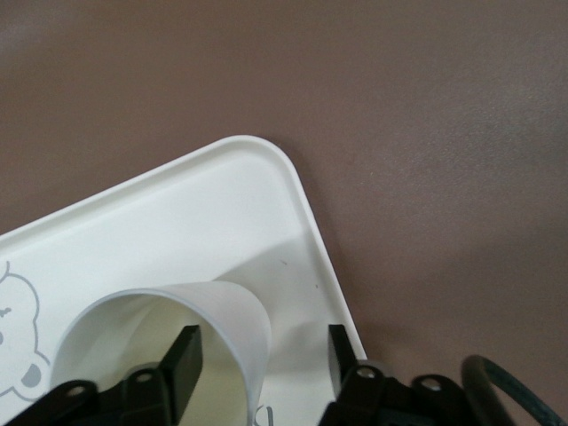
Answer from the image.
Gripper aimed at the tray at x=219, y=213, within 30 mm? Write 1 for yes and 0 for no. 0
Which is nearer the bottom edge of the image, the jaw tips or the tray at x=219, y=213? The jaw tips are closer to the bottom edge than the tray at x=219, y=213.
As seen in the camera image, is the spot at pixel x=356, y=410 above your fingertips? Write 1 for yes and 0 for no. 0.
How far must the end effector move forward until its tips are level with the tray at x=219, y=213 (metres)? Still 0.044 m.
